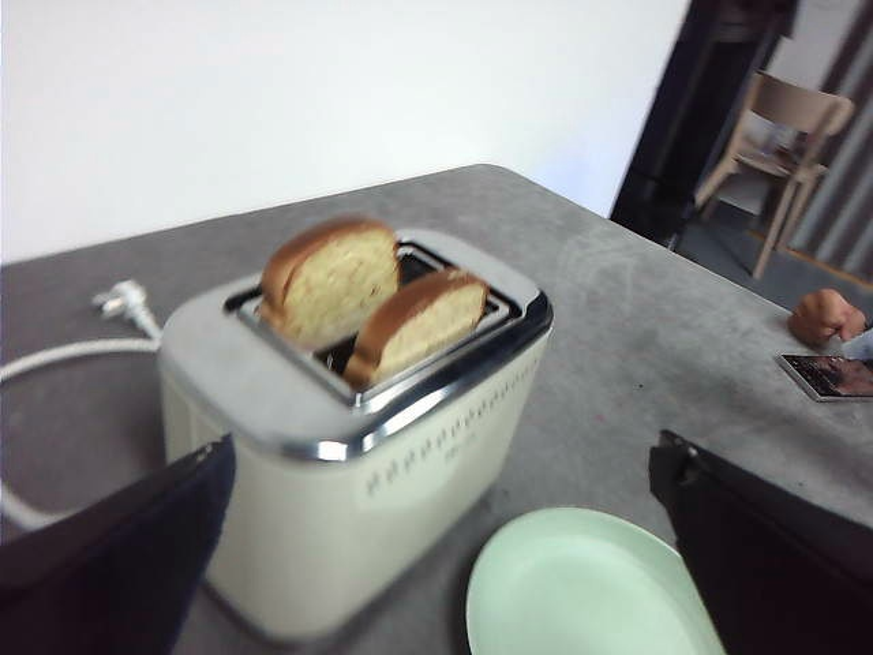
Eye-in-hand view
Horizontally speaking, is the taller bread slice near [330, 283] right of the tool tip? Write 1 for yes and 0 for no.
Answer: 0
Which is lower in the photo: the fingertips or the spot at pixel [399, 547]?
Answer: the spot at pixel [399, 547]
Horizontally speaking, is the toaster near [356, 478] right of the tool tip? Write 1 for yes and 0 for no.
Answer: 0
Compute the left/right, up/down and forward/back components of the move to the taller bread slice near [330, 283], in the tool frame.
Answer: 2.9 inches left / 1.5 inches down / 10.2 inches forward
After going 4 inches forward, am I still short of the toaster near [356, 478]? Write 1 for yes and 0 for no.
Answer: 1
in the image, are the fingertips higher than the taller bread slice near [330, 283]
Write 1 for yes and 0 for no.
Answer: 0
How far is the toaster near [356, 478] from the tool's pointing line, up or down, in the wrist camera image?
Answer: 4.4 inches down
